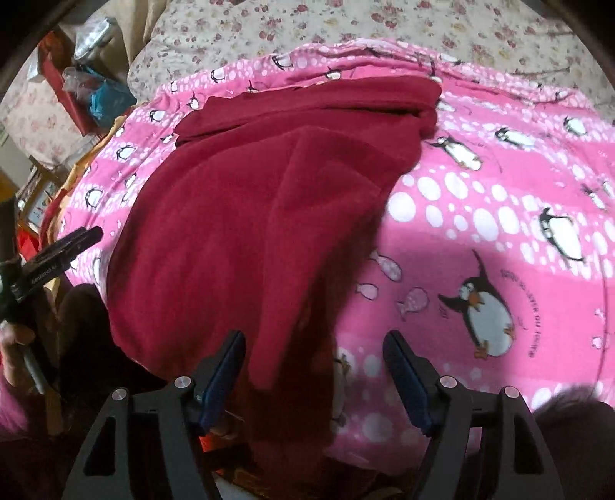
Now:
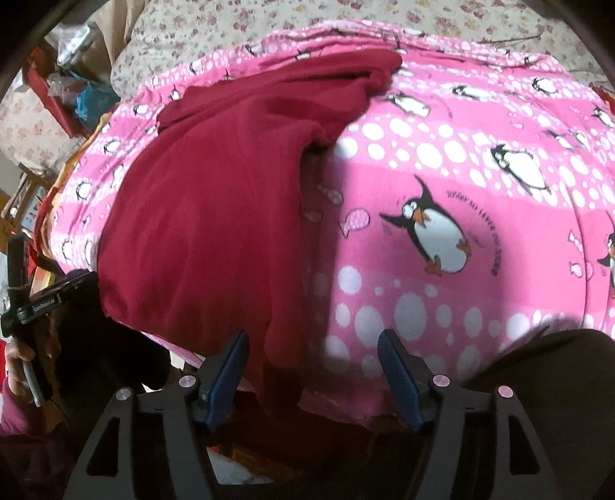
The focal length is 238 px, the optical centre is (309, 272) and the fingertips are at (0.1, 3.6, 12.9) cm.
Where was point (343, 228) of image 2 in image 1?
[401, 309]
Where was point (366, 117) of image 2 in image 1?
[419, 168]
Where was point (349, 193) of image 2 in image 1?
[408, 267]
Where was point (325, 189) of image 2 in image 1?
[380, 259]
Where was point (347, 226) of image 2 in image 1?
[405, 307]
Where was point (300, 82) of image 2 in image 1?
[341, 111]
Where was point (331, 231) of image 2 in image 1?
[387, 311]
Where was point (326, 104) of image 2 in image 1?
[383, 150]
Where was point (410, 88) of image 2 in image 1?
[456, 130]
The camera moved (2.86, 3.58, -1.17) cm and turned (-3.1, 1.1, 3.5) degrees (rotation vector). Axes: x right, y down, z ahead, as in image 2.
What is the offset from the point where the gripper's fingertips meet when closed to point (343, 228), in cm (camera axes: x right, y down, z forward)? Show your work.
Match in image 1: (401, 309)
Lens distortion: small
Without the rotation = (401, 309) rotated by (3.1, -1.1, -3.5) degrees = (397, 290)
Disparity in y = 290 - 228 = 62 px
Pixels from centre = 290 - 272 = 18 px
Depth = (focal length × move down - pixels from centre × move ahead) / disparity = (238 × 3.58 - 18 × (-1.17)) / 62 = (852.04 - (-21.06)) / 62 = 873.1 / 62 = 14.1 cm
Right of the camera = (x - centre x) × depth / focal length = (343 - 309) × 14.1 / 238 = 2.0 cm
Down from the camera = (y - centre y) × depth / focal length = (228 - 272) × 14.1 / 238 = -2.6 cm
Offset = (right, down, depth) - fingertips = (2.0, -2.6, 14.1) - (0.1, 3.6, 12.9) = (1.9, -6.2, 1.2) cm
Between the fingers? no
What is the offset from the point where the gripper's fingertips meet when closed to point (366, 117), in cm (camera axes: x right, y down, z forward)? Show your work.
Match in image 1: (419, 168)
Lens distortion: too large to triangulate
Depth ≈ 16.2 cm
Right of the camera ≈ 4.7 cm
Down from the camera ≈ -12.8 cm
Offset = (right, down, depth) - fingertips = (4.7, -12.8, 16.2) - (0.1, 3.6, 12.9) = (4.6, -16.4, 3.3) cm
Between the fingers? no
